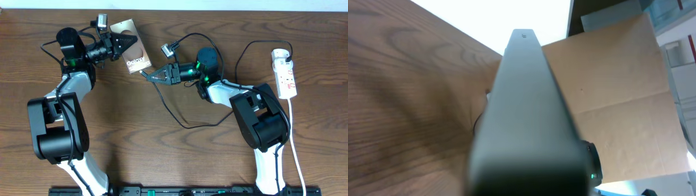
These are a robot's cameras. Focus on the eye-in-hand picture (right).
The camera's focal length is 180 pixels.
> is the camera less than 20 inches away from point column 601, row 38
no
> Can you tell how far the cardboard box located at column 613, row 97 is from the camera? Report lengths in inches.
Estimated at 37.3 inches.
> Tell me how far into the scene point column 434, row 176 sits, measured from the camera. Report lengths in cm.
Close to 32.3 centimeters.
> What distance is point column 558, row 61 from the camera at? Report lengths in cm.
Estimated at 101.1 centimeters.
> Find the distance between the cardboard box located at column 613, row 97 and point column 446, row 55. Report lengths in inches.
Roughly 32.7 inches in a straight line.
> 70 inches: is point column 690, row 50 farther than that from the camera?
yes
